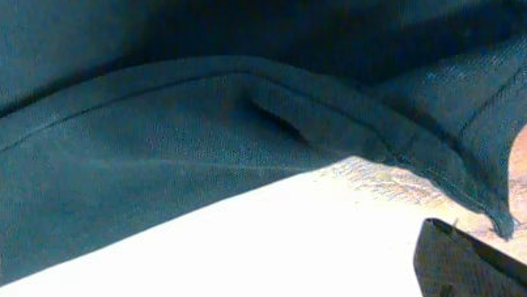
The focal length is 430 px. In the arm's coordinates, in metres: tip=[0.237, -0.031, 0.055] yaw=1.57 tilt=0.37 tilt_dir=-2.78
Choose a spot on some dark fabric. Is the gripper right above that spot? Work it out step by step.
Dark fabric: pixel (103, 43)
Going straight down, the gripper lands at: (227, 176)
Gap right in the picture ≈ -0.049 m
Gap up in the picture ≈ 0.050 m
Picture right, in the arm's axes = (cos(yaw), sin(yaw)) = (cos(1.57), sin(1.57)) = (0.001, 1.000)
Picture up, in the arm's axes = (-sin(yaw), cos(yaw)) = (-1.000, 0.001)
Move = gap right · picture right + gap up · picture up = -0.049 · (0.001, 1.000) + 0.050 · (-1.000, 0.001) = (-0.050, -0.049) m
Goal = tip + move = (0.237, -0.031) + (-0.050, -0.049) = (0.187, -0.080) m
Distance to move = √((-0.050)² + (-0.049)²) = 0.070 m
Lined up (within 0.02 m)? 0.070 ≥ 0.02, so no
